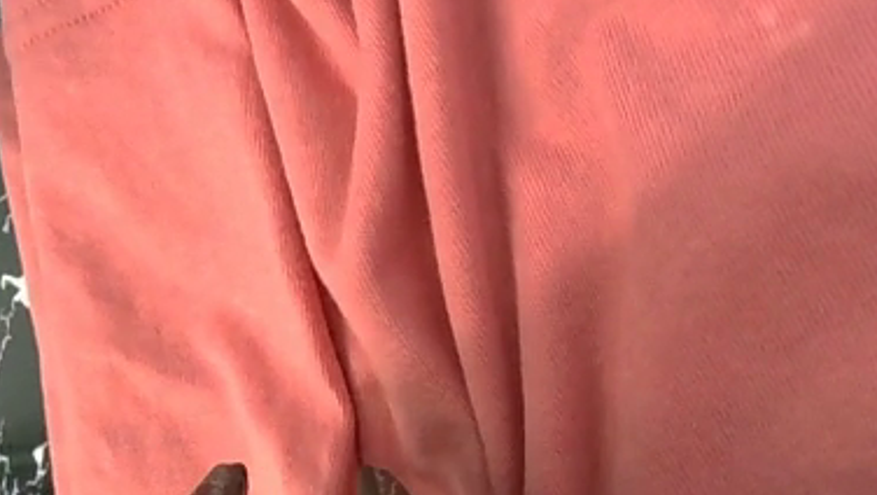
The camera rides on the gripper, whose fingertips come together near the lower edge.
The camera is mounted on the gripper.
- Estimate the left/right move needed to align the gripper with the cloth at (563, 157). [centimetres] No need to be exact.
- 4 centimetres to the right
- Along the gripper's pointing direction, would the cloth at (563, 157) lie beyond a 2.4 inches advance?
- no
